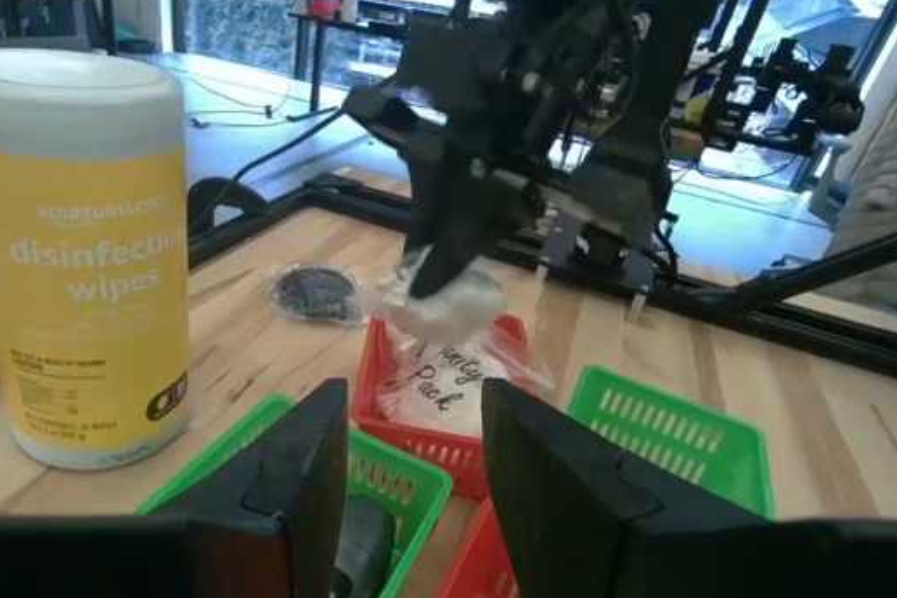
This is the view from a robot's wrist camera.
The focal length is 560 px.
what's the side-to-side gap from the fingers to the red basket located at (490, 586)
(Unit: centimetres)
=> right: 4.8 cm
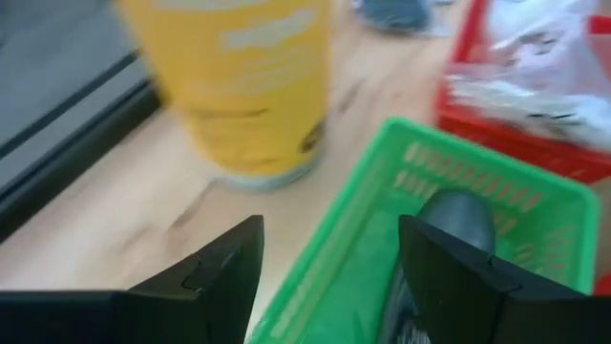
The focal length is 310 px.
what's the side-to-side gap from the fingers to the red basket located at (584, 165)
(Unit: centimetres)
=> right: 14.6 cm
